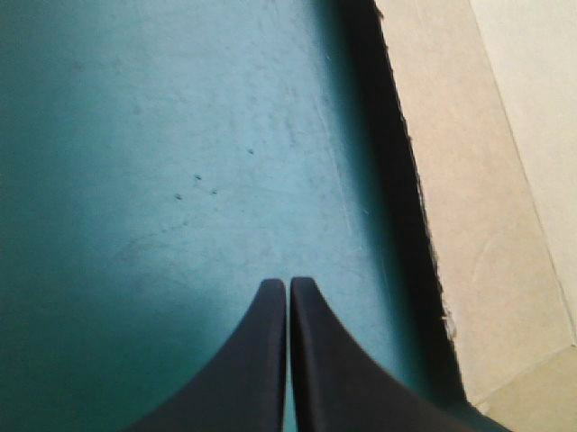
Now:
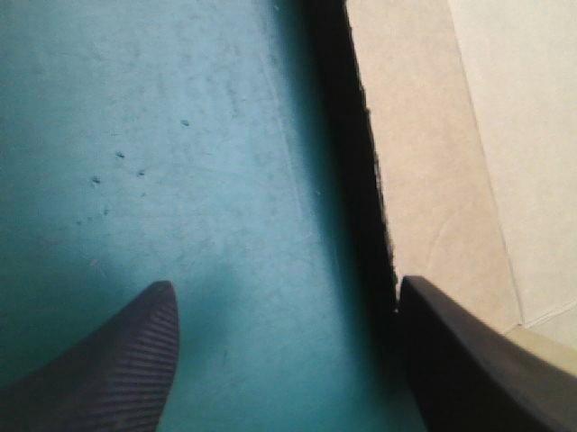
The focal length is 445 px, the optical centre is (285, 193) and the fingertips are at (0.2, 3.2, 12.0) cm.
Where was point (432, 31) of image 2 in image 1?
[469, 71]
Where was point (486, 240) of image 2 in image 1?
[533, 259]
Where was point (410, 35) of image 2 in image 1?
[448, 75]
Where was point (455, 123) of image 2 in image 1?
[497, 151]
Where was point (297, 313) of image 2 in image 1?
[349, 321]
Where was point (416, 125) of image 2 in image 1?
[457, 152]
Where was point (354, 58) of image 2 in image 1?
[396, 94]
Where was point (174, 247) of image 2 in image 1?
[240, 254]
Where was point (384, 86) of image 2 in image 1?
[424, 118]
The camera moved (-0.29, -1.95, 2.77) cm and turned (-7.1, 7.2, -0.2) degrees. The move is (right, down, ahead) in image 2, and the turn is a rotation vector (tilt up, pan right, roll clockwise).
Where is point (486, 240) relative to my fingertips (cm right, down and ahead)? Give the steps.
In image 1: (533, 259)
Lens distortion: small
With the camera's turn undone = (533, 259) rotated by (7.1, -7.2, 0.2) degrees = (462, 202)
Shift in y = 202 - 240 = -38 px
Pixels from centre = 202 - 193 = 9 px
Depth = (focal length · move down - pixels from centre · move ahead) / shift = (445 · (-1.95) - 9 · 2.77) / (-38) = (-867.75 - 24.93) / (-38) = -892.68 / (-38) = 23.5 cm
Right of the camera = (x - centre x) · depth / focal length = (486 - 285) · 23.5 / 445 = 10.6 cm
Down from the camera = (y - centre y) · depth / focal length = (240 - 193) · 23.5 / 445 = 2.5 cm
From the fingertips = (right, down, depth) - fingertips = (10.6, 2.5, 23.5) - (0.2, 3.2, 12.0) = (10.4, -0.7, 11.5) cm
If I closed now, would that point be between the fingertips? no
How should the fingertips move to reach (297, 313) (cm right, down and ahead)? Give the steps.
In image 1: (349, 321)
Lens distortion: small
With the camera's turn undone = (349, 321) rotated by (7.1, -7.2, 0.2) degrees = (291, 262)
Shift in y = 262 - 313 = -51 px
Pixels from centre = 262 - 193 = 69 px
Depth = (focal length · move down - pixels from centre · move ahead) / shift = (445 · (-1.95) - 69 · 2.77) / (-51) = (-867.75 - 191.13) / (-51) = -1058.88 / (-51) = 20.8 cm
Right of the camera = (x - centre x) · depth / focal length = (297 - 285) · 20.8 / 445 = 0.6 cm
Down from the camera = (y - centre y) · depth / focal length = (313 - 193) · 20.8 / 445 = 5.6 cm
From the fingertips = (right, down, depth) - fingertips = (0.6, 5.6, 20.8) - (0.2, 3.2, 12.0) = (0.4, 2.4, 8.8) cm
If I closed now, would that point be between the fingertips? no
